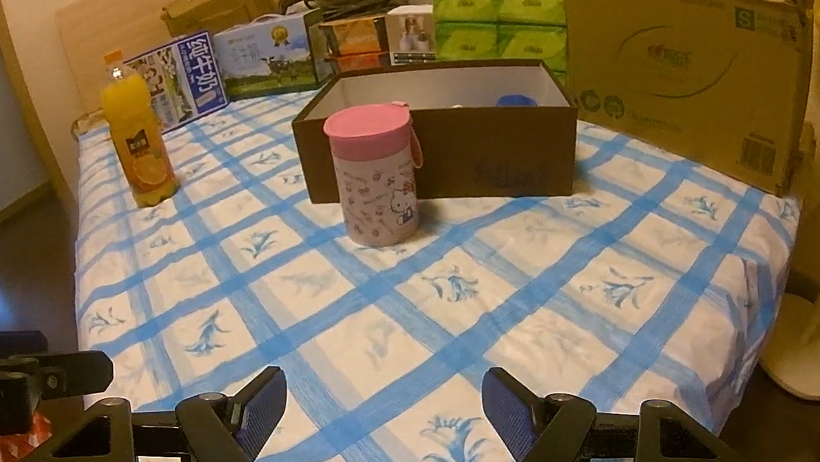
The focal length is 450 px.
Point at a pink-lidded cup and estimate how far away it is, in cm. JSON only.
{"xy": [377, 175], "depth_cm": 42.6}
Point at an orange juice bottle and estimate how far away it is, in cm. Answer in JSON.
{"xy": [139, 136], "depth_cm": 59.7}
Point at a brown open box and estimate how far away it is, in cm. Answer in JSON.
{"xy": [496, 154], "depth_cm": 47.7}
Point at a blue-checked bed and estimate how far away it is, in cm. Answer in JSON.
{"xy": [446, 286], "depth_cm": 40.3}
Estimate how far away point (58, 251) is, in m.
1.711
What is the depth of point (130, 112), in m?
0.574
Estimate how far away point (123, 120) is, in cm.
57.4
